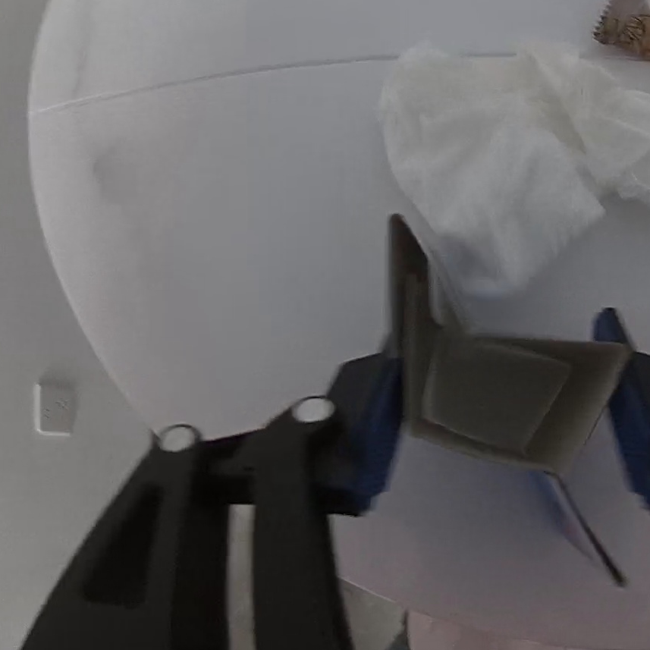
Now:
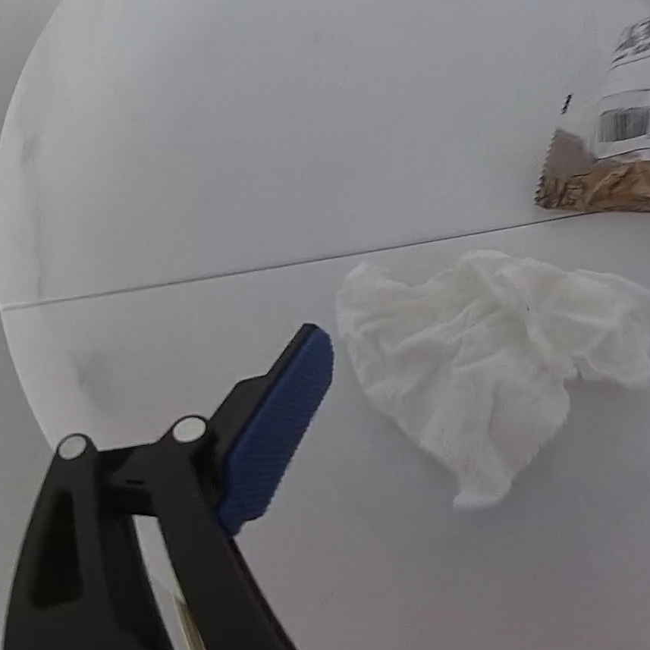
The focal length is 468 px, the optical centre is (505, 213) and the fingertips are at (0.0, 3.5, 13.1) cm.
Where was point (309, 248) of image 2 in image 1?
[363, 49]
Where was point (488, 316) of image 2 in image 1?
[537, 102]
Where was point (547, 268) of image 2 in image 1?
[604, 74]
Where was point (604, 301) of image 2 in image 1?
out of view
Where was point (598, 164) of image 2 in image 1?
out of view
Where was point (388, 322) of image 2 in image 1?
[433, 94]
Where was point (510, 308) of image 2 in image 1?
[561, 98]
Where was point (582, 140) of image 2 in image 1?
out of view
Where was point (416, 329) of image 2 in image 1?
[461, 101]
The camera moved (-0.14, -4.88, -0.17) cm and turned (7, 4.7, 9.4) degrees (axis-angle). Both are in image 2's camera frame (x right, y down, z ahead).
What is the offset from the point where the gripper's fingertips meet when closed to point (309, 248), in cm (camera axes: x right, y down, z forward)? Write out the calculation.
Match in image 1: (363, 49)
Lens distortion: too large to triangulate
Estimated depth ≈ 18.2 cm
Right of the camera ≈ -8.1 cm
Down from the camera ≈ 1.5 cm
Offset = (right, down, depth) − fingertips = (-8.1, 1.5, 18.2) − (0.0, 3.5, 13.1) = (-8.1, -2.0, 5.1) cm
Between the fingers? no
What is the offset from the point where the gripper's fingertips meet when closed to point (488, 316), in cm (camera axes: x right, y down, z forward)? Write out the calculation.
Match in image 1: (537, 102)
Lens distortion: small
Corrected for the turn = (537, 102) rotated by (-7, -4.7, -9.4) degrees = (485, 160)
Disparity in y = 160 − 316 = -156 px
Pixels from centre = 160 − 213 = -53 px
Depth = (focal length × move down − pixels from centre × move ahead) / disparity = (468 × (-4.88) − (-53) × (-0.17)) / (-156) = (-2283.84 − 9.01) / (-156) = -2292.85 / (-156) = 14.7 cm
Right of the camera = (x − centre x) × depth / focal length = (488 − 505) × 14.7 / 468 = -0.5 cm
Down from the camera = (y − centre y) × depth / focal length = (316 − 213) × 14.7 / 468 = 3.2 cm
Offset = (right, down, depth) − fingertips = (-0.5, 3.2, 14.7) − (0.0, 3.5, 13.1) = (-0.5, -0.3, 1.6) cm
Between the fingers? no
